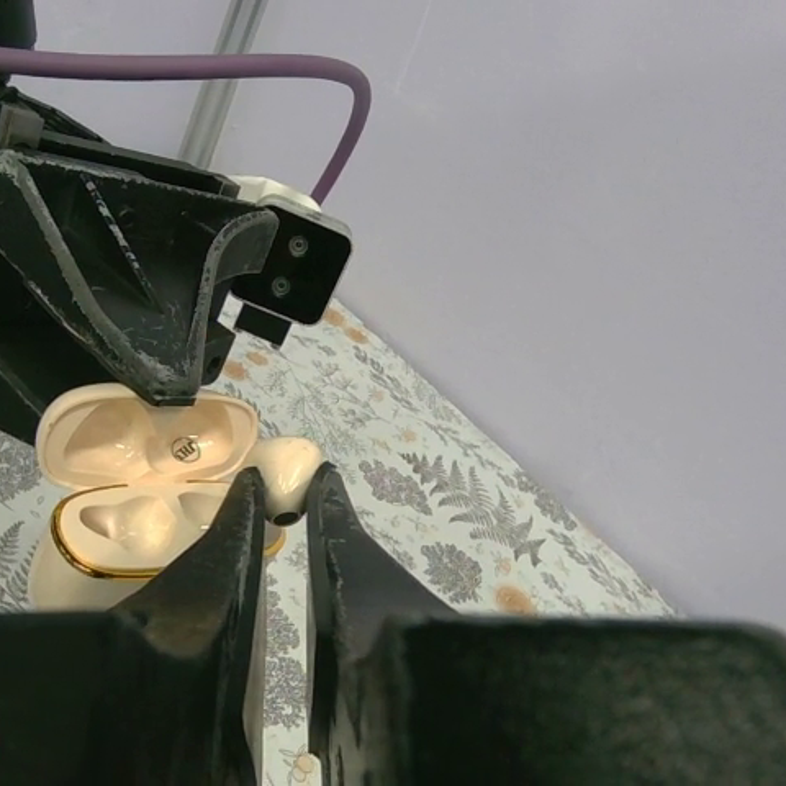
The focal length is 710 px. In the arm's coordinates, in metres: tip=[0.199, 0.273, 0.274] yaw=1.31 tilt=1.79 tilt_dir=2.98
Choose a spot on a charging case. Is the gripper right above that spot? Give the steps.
Charging case: pixel (146, 459)
Going straight down, the gripper lands at: (286, 488)
Gap right in the image ≈ -0.028 m
Gap up in the image ≈ 0.006 m
Image right, in the arm's axes = (cos(yaw), sin(yaw)) = (cos(1.31), sin(1.31)) = (0.258, 0.966)
Image up, in the arm's axes = (-sin(yaw), cos(yaw)) = (-0.966, 0.258)
Move = gap right * image right + gap up * image up = -0.028 * (0.258, 0.966) + 0.006 * (-0.966, 0.258) = (-0.013, -0.025) m
Target = tip + move = (0.199, 0.273) + (-0.013, -0.025) = (0.186, 0.248) m
Distance to move = sqrt((-0.013)^2 + (-0.025)^2) = 0.028 m
Lined up (within 0.02 m)? 0.028 >= 0.02, so no
